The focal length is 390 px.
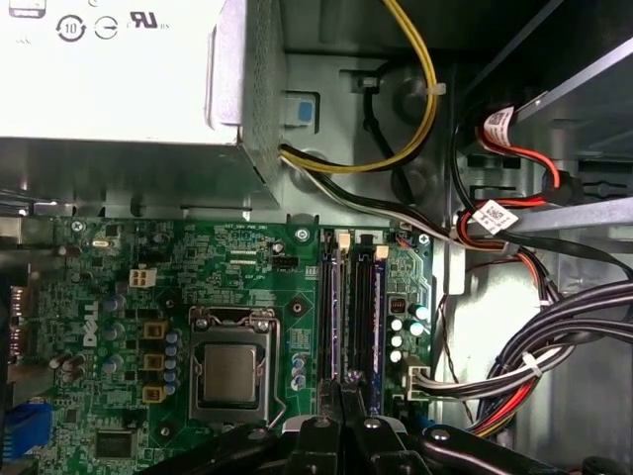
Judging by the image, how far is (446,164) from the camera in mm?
247

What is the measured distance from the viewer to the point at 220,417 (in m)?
0.225

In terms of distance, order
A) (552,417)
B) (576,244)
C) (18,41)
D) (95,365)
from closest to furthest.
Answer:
(18,41) < (576,244) < (95,365) < (552,417)

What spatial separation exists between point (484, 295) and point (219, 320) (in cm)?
16.6

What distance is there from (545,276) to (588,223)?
3.65 inches

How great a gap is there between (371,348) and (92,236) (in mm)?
176

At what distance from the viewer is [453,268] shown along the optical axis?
240 millimetres

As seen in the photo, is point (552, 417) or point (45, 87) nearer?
point (45, 87)

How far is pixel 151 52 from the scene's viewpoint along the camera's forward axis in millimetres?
91

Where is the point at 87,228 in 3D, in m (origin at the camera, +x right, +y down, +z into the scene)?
(-0.135, -0.009, 0.231)

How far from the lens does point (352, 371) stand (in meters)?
0.224

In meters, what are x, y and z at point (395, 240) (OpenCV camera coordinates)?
(0.048, -0.001, 0.234)

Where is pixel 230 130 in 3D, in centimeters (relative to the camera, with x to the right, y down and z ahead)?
(-2.0, -2.6, 9.2)

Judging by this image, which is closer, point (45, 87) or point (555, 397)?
point (45, 87)

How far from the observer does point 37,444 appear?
0.720ft

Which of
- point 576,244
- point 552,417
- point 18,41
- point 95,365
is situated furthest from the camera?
point 552,417

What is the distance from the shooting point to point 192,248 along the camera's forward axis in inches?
9.14

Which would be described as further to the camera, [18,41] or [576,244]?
[576,244]

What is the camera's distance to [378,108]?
248 mm

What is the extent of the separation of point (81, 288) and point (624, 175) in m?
0.340

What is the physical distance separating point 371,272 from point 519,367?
87 mm

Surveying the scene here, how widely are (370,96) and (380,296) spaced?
0.409 ft

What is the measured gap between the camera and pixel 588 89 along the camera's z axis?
141 millimetres
